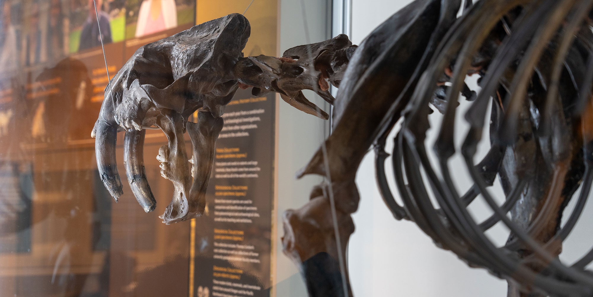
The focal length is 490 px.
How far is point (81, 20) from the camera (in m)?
1.48
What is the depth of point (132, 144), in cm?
101.9
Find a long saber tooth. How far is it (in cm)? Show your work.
Pixel: (137, 169)
Endpoints: (130, 130), (146, 212)
Size in the image = √((146 - 130)² + (212 - 130)²) = 84 px
Physical size ≈ 17.0 cm
Distance from the camera = focal length · physical size / size in the image = 490 · 17.0 / 84 = 99.2 cm
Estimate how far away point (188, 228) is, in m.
1.51
